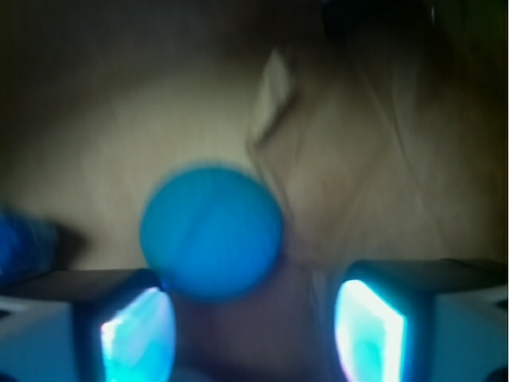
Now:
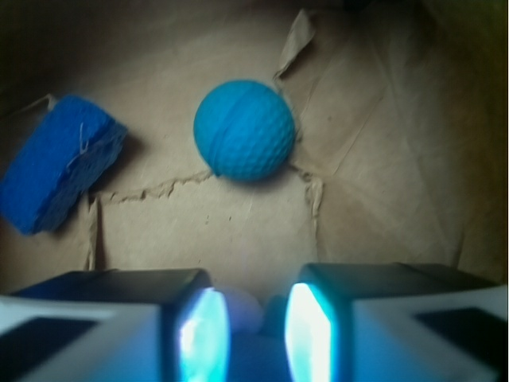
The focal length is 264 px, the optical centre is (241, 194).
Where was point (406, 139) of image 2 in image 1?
[420, 198]
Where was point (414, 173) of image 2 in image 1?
[434, 239]
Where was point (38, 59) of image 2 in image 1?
out of view
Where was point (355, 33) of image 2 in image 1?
[345, 67]
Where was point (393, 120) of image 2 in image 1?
[402, 176]
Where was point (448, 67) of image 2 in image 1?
[468, 106]
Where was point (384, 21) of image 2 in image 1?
[380, 48]
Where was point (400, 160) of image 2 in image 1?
[416, 225]
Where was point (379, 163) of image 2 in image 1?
[391, 233]
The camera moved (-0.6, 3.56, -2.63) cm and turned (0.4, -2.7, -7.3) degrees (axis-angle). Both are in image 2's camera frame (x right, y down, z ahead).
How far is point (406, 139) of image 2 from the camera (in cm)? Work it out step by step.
In image 1: (420, 198)
Lens distortion: too large to triangulate
Depth ≈ 11.5 cm
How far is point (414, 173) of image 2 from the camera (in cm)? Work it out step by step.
In image 1: (434, 239)
Lens distortion: too large to triangulate
Depth ≈ 11.3 cm
